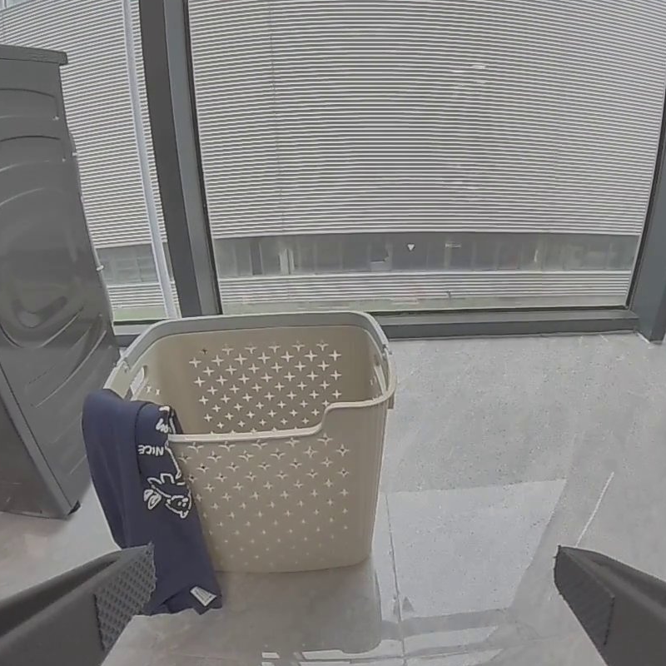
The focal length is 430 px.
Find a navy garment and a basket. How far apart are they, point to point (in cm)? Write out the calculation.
Navy garment: at (145, 497), depth ~ 47.0 cm
Basket: at (284, 400), depth ~ 76.2 cm
Offset in the image plane ~ 15.3 cm
Depth offset = 76.2 - 47.0 = 29.2 cm
Straight-line distance = sqrt(offset in the image plane**2 + depth offset**2) = sqrt(15.3**2 + 29.2**2) = 33.0 cm
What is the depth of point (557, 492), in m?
0.772
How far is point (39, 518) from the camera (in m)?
0.715
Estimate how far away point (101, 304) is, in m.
0.881
